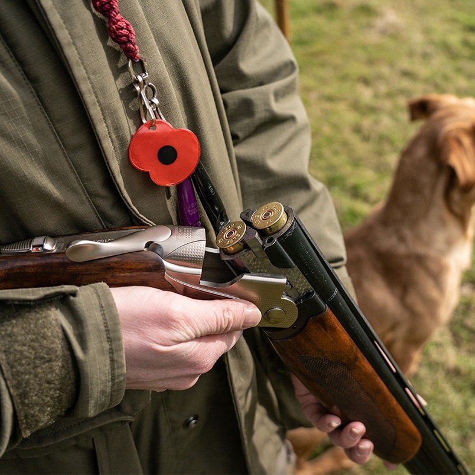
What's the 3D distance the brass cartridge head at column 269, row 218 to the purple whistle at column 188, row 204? 0.070 m
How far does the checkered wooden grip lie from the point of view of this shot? 0.593 m
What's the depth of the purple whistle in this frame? 0.540 m
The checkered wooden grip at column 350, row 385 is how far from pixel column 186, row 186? 0.203 m
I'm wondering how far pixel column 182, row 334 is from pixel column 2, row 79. 0.192 m
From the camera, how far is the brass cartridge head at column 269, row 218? 0.500 m
